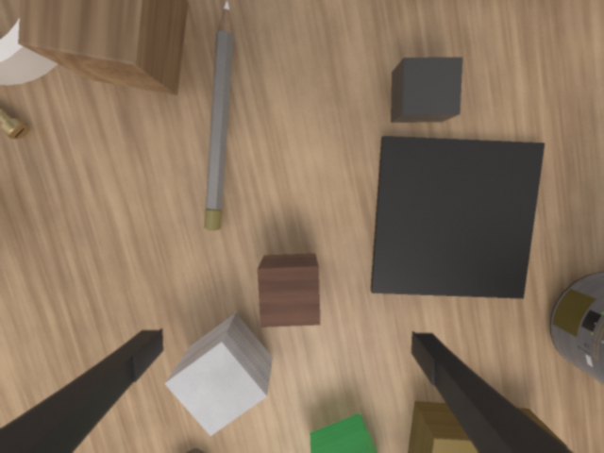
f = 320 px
[request] Shift the hand to face the cube seen at column 222, row 375: how much over and up or down?
A: right: 3.7cm and up: 4.2cm B: right: 3.7cm and down: 4.2cm C: left: 3.7cm and up: 4.2cm D: left: 3.7cm and down: 4.2cm
[reply] D
[request] To center the gripper's aim on point column 243, row 212, which vertical direction in the camera picture?
A: up B: down
[reply] A
[request] Do we move right or left to line up with point column 243, row 212?
A: right B: left
[reply] B
[request] With a tolerance of 5cm, is the gripper pointed at the pencil?
A: Yes B: No
[reply] B
[request] my fingertips and the tile seen at column 455, row 216, less than 30cm apart?
A: Yes B: No
[reply] A
